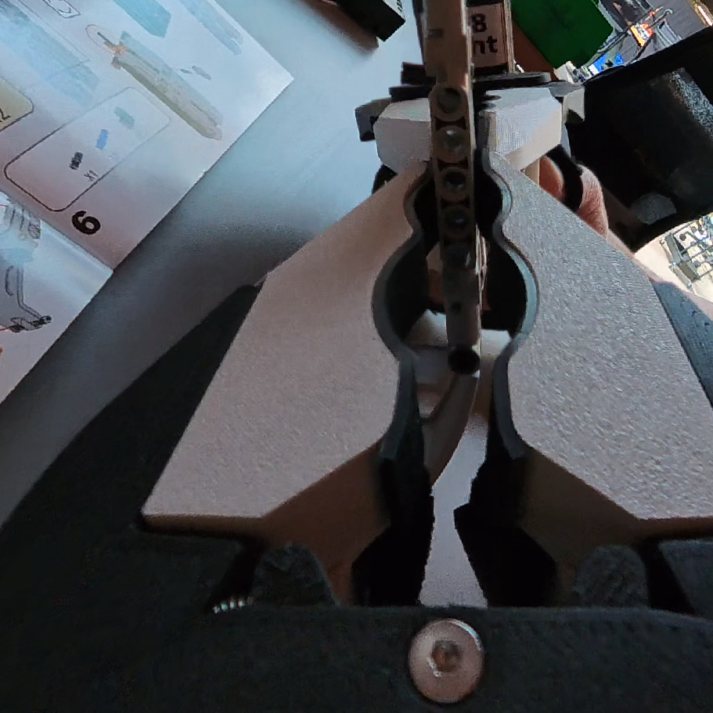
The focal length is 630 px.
the surface at (x=57, y=288) vs the surface at (x=398, y=498) closest:
surface at (x=398, y=498)
more remote of the surface at (x=447, y=585) and the surface at (x=710, y=258):
surface at (x=710, y=258)
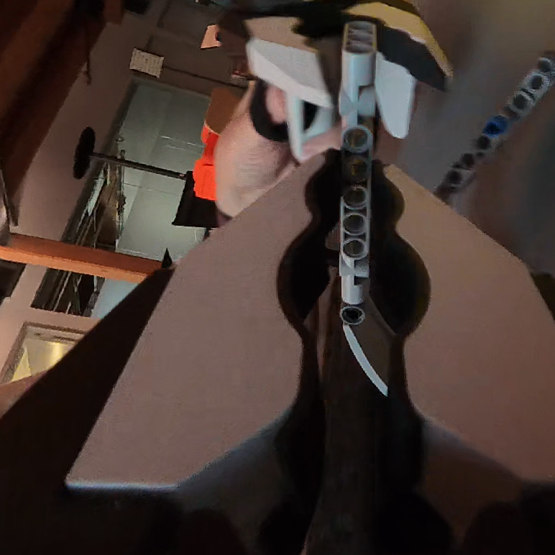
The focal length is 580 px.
the surface at (x=390, y=74) vs the surface at (x=117, y=483) closest:
surface at (x=117, y=483)
more remote of the surface at (x=405, y=367) and the surface at (x=55, y=259):
surface at (x=55, y=259)
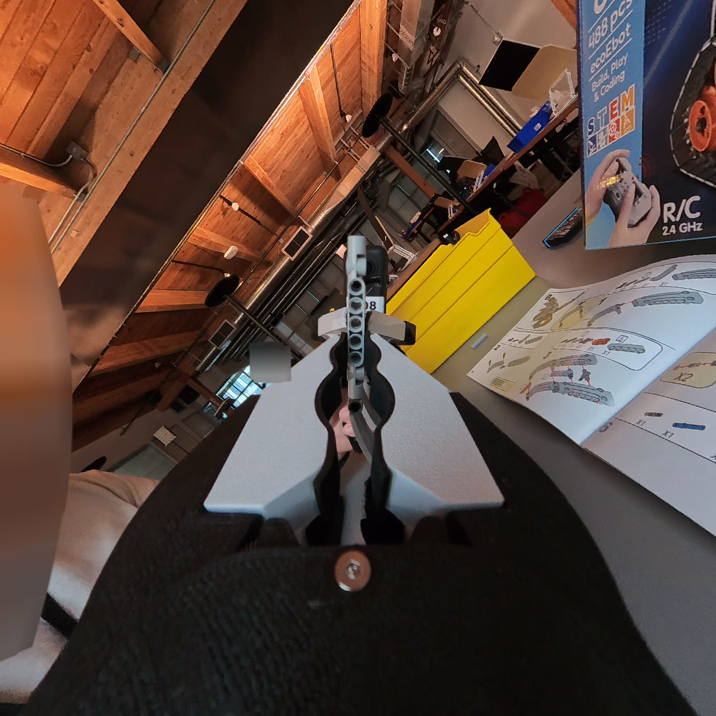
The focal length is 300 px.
the surface at (x=123, y=130) vs the surface at (x=56, y=27) closest:
surface at (x=56, y=27)
more remote of the surface at (x=685, y=231) and the surface at (x=188, y=141):
surface at (x=188, y=141)
